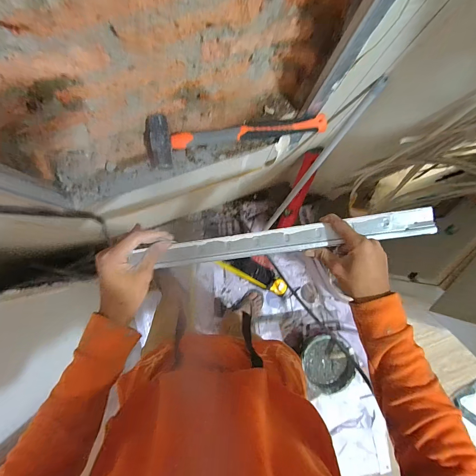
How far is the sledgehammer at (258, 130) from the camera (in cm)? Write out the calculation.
Opposite edges: (144, 133), (323, 131)
Actual size parallel to the image plane ≈ 37.5 cm
Size in the image = √((323 − 144)² + (133 − 131)²) = 179 px
Focal length ≈ 290 px
Distance from the camera = focal length × actual size / size in the image = 290 × 37.5 / 179 = 60.8 cm
